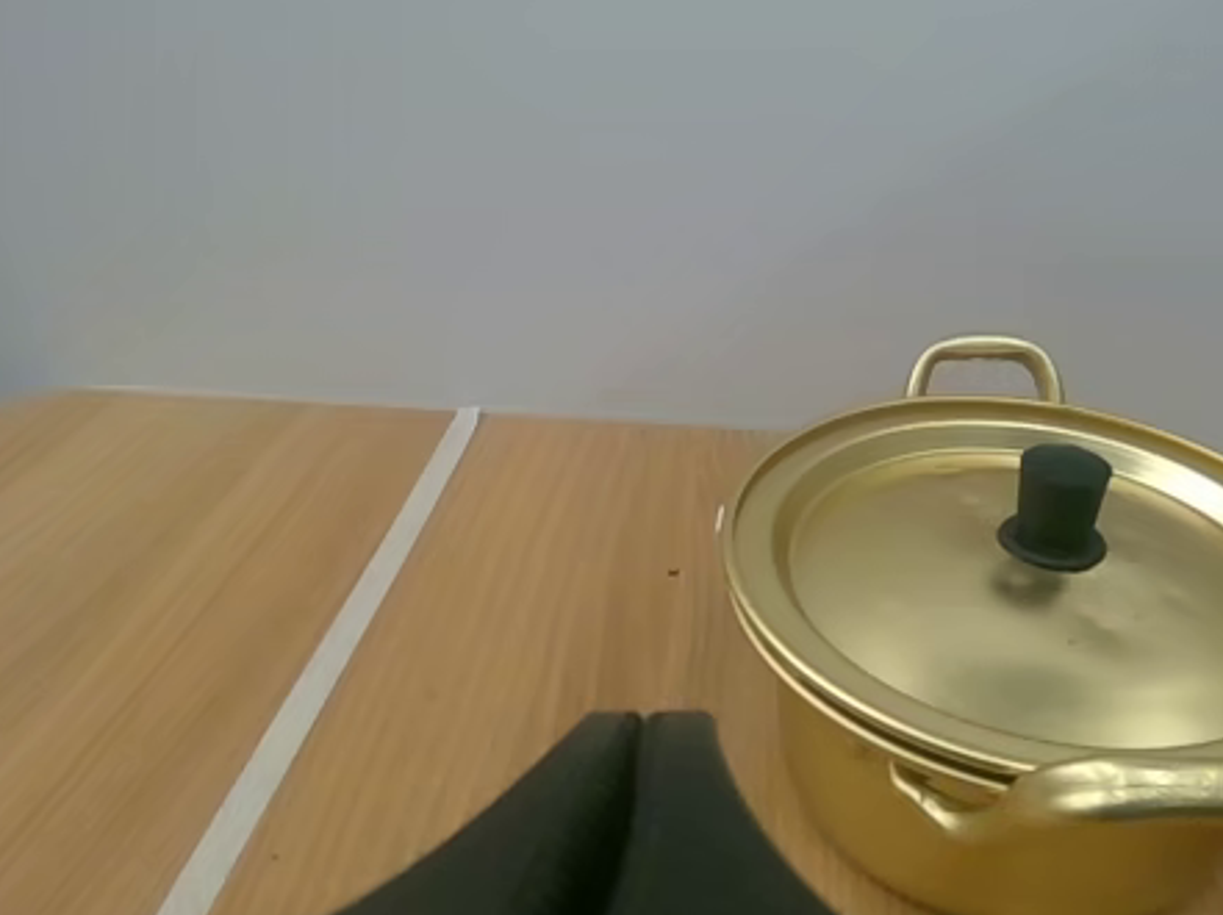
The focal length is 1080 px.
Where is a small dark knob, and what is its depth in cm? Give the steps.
Pixel: (1063, 483)
Endpoints: (1050, 566), (1059, 445)
Size in pixels = √((1059 - 1050)² + (566 - 445)²) = 121 px
Actual size ≈ 3.1 cm
Distance from the camera = focal length · actual size / size in pixels = 1080 · 3.1 / 121 = 27.7 cm
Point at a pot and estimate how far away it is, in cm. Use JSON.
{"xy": [1063, 641], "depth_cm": 25.2}
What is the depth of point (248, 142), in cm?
43.6
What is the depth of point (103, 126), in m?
0.433
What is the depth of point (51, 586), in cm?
36.7
